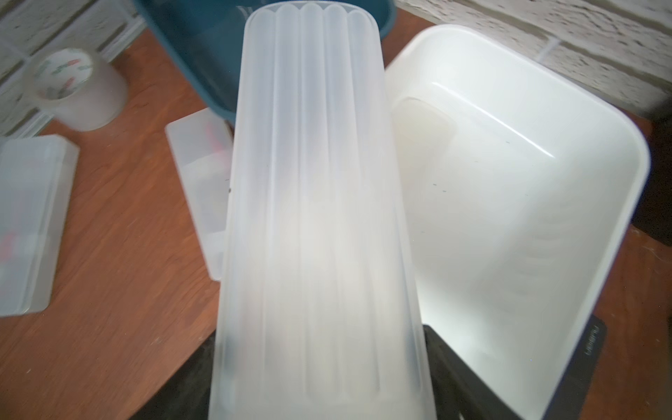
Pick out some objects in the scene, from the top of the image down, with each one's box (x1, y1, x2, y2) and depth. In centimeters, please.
1. white plastic tray: [386, 25, 649, 420], 27.5 cm
2. clear tape roll: [23, 46, 127, 131], 33.3 cm

